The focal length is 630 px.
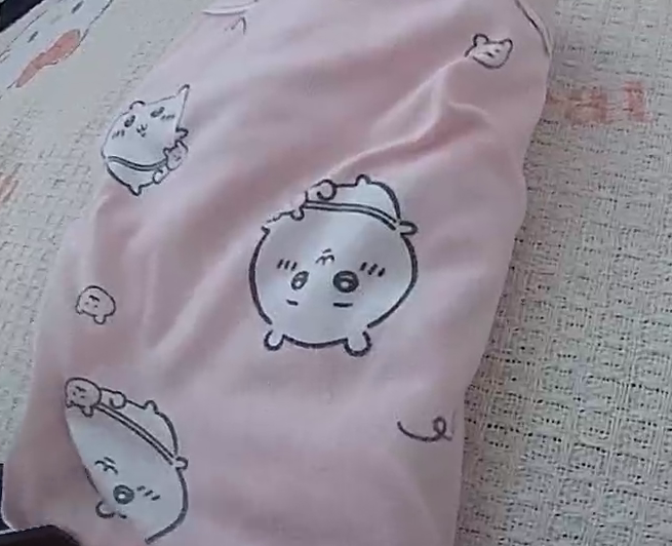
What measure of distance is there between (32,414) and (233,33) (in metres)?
0.112

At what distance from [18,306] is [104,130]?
0.262ft

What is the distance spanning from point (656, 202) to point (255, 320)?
96mm

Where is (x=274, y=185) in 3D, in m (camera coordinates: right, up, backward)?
(-0.014, 0.020, -0.141)

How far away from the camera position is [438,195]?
0.407ft

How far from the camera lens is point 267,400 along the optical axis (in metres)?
0.123

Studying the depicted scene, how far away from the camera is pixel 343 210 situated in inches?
5.07

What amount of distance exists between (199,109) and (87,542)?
0.109m

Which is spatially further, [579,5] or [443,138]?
[579,5]

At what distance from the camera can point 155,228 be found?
14.8 cm

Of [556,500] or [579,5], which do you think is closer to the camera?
[556,500]

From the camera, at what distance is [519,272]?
5.66 inches

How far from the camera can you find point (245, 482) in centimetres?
12.1

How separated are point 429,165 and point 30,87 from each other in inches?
11.74

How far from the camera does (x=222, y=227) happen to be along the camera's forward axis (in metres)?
0.142

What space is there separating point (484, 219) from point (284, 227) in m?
0.041

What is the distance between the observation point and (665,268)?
12.9 cm

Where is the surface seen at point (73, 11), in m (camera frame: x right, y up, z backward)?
(-0.172, 0.175, -0.359)

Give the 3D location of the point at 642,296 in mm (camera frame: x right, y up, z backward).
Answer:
(67, -3, -128)

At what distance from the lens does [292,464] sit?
117 millimetres

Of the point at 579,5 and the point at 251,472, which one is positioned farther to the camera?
the point at 579,5
